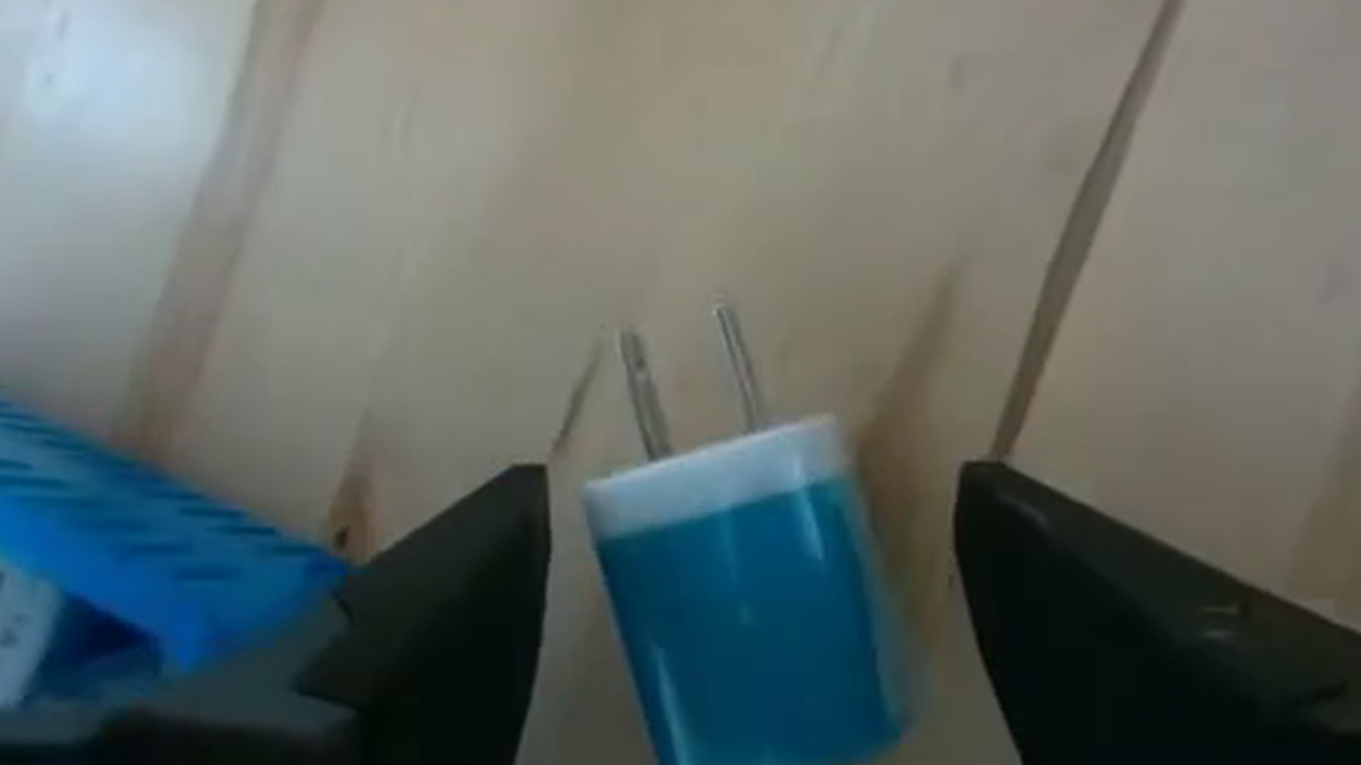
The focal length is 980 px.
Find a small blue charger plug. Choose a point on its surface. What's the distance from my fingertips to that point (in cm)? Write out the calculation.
Where the fingertips would meet: pixel (758, 501), depth ≈ 11.0 cm
Small blue charger plug: pixel (748, 609), depth ≈ 9.9 cm
Forward = object depth − fingertip depth = 9.9 − 11.0 = -1.1 cm
Right of the fingertips ≈ -0.2 cm
Down from the fingertips ≈ 0.9 cm
Total distance = √(forward² + right² + down²) = √((-1.1)² + (-0.2)² + 0.9²) = 1.4 cm
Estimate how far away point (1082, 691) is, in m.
0.08
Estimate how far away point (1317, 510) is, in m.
0.11
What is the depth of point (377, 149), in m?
0.15
